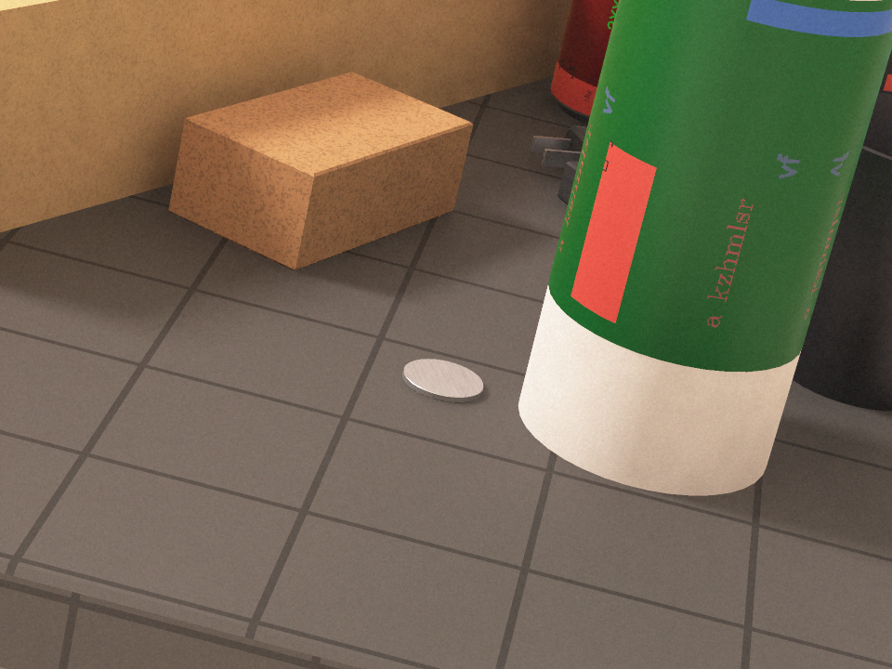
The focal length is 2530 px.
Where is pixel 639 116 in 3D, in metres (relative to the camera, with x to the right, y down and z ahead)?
(0.053, -0.059, 0.685)

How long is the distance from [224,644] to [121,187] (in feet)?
0.845

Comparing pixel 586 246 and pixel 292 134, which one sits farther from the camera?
pixel 292 134

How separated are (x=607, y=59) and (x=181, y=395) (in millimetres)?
152

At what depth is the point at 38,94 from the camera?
0.773 meters

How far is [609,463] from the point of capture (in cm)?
71.7

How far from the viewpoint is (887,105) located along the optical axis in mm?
824

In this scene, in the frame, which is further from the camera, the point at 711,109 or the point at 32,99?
the point at 32,99

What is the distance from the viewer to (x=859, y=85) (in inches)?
26.78

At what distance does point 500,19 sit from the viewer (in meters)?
0.990

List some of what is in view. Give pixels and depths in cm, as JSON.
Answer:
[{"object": "coin", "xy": [442, 380], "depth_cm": 75.0}]

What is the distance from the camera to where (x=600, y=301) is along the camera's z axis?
70.5cm

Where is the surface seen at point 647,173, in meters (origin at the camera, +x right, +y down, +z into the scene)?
(0.055, -0.044, 0.687)

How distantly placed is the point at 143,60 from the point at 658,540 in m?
0.242

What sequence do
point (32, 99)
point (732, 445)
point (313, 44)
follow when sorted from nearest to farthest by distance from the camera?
point (732, 445)
point (32, 99)
point (313, 44)

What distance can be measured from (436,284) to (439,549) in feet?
0.574

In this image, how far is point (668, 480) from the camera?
0.717 meters

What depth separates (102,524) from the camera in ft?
2.085
